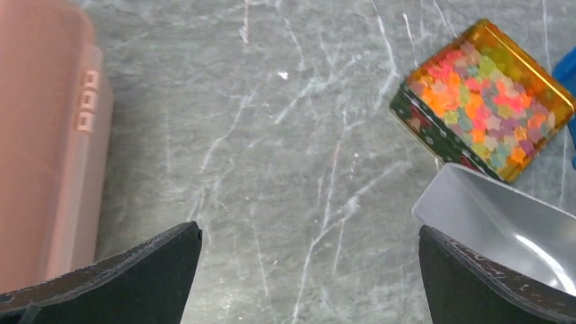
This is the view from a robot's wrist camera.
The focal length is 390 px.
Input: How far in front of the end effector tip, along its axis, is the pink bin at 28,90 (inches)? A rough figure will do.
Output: 5
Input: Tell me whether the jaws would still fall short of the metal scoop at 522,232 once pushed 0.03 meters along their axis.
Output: yes
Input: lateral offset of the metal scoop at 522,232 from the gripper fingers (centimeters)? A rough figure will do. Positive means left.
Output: -14
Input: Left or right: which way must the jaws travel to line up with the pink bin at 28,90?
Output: left
